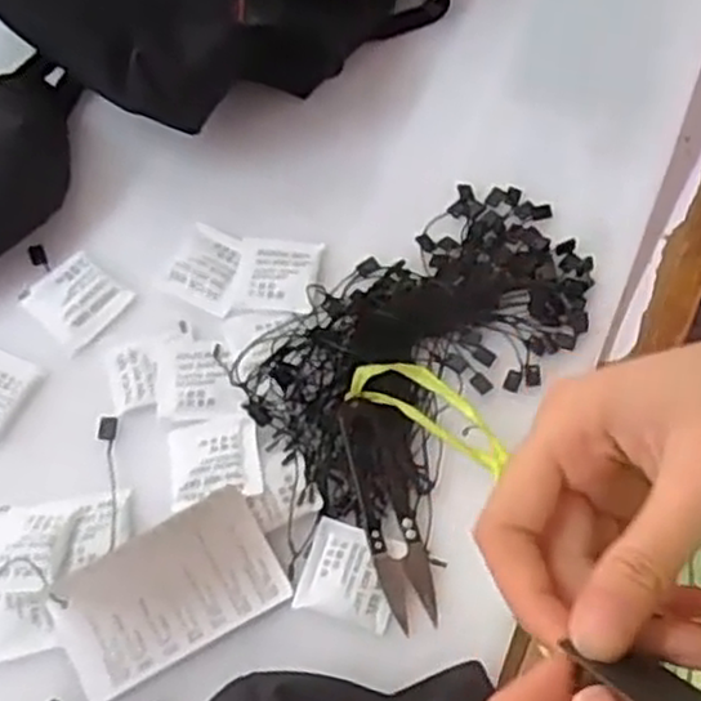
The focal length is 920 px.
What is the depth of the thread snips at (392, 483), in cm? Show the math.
Edges: (356, 400), (407, 634)
Physical size ≈ 10.3 cm
Size in the image = √((407 − 356)² + (634 − 400)²) = 239 px
Depth = focal length × physical size ÷ size in the image = 920 × 10.3 ÷ 239 = 39.6 cm
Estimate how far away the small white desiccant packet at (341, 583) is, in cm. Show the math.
Edges: (295, 589), (391, 620)
Physical size ≈ 4.3 cm
Size in the image = √((391 − 295)² + (620 − 589)²) = 101 px
Depth = focal length × physical size ÷ size in the image = 920 × 4.3 ÷ 101 = 39.2 cm
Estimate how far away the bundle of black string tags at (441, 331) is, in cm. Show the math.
Edges: (284, 459), (574, 240)
Physical size ≈ 17.0 cm
Size in the image = √((574 − 284)² + (459 − 240)²) = 363 px
Depth = focal length × physical size ÷ size in the image = 920 × 17.0 ÷ 363 = 43.1 cm
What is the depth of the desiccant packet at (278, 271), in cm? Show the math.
Edges: (237, 276), (318, 276)
Physical size ≈ 3.9 cm
Size in the image = 318 − 237 = 81 px
Depth = focal length × physical size ÷ size in the image = 920 × 3.9 ÷ 81 = 44.3 cm
